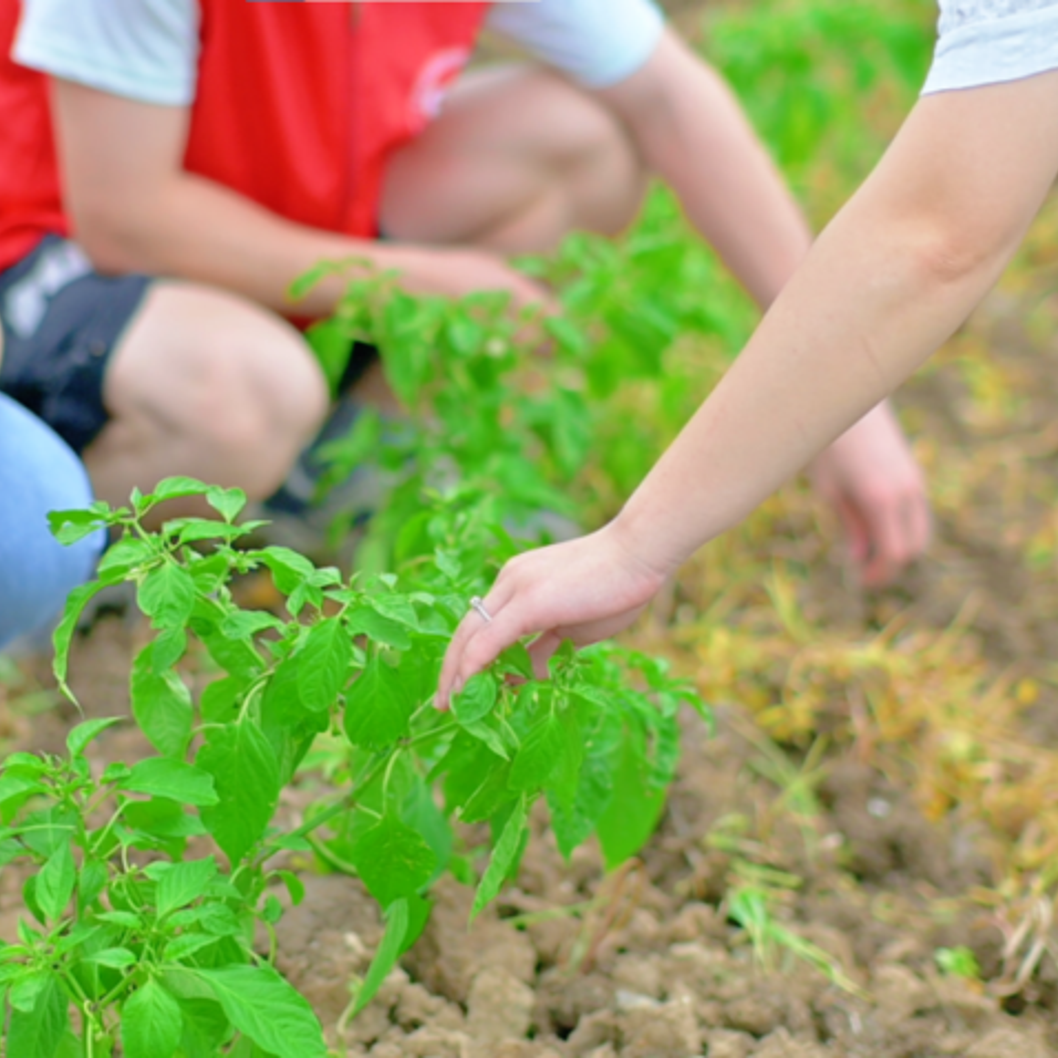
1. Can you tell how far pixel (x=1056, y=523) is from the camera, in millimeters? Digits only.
2256
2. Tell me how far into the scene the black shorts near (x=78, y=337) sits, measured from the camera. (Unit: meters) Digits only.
1.965
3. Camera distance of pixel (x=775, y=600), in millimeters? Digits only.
2119
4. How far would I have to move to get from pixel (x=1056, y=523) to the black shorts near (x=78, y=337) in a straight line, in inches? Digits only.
35.2
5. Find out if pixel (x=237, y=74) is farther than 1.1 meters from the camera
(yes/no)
Yes.
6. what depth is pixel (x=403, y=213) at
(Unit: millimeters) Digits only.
2188
